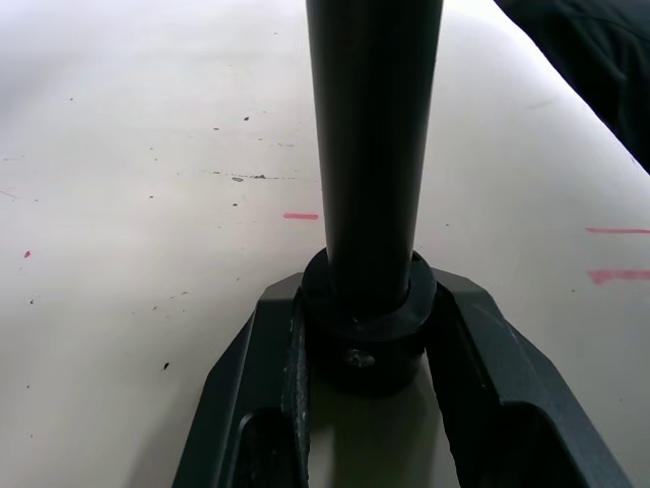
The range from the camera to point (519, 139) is 173 mm.
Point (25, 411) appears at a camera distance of 88 mm.
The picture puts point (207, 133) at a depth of 171 mm.
